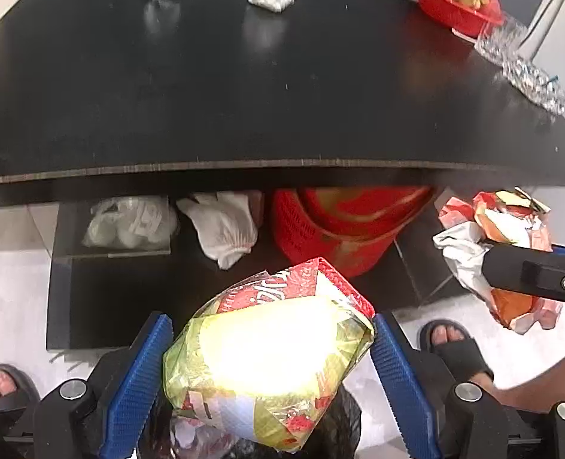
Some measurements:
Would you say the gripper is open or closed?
Open
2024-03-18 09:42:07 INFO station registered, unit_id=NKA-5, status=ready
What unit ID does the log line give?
NKA-5
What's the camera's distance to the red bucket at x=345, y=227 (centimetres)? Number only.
49.4
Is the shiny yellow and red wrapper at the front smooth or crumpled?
Crumpled
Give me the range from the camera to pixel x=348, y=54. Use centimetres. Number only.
34.2
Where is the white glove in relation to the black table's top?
The white glove is under the black tabletop.
